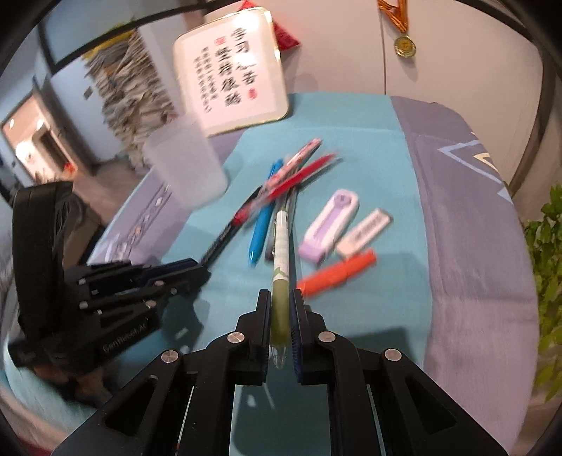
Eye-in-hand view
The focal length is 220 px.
Input: After exchanging the positions of the purple correction tape and the framed calligraphy sign, would the camera see the framed calligraphy sign as the nearer of the two?
Options: yes | no
Output: yes
Input: If the framed calligraphy sign and the purple correction tape were swept leftward together in the camera's view, which of the purple correction tape or the framed calligraphy sign would be at the back, liable to be bumped from behind?
Options: the purple correction tape | the framed calligraphy sign
Output: the purple correction tape
Input: If this image loads line by line from the top down, which of the white eraser or the framed calligraphy sign appears on screen first?
Options: the framed calligraphy sign | the white eraser
Output: the framed calligraphy sign
Input: Dragging a cursor across the photo from the left edge to the right edge, which would it pass first, the framed calligraphy sign or the white eraser?
Options: the framed calligraphy sign | the white eraser
Output: the framed calligraphy sign
Input: At a constant speed, which of the purple correction tape or the framed calligraphy sign would the camera reach later if heading straight for it?
Options: the purple correction tape | the framed calligraphy sign
Output: the framed calligraphy sign
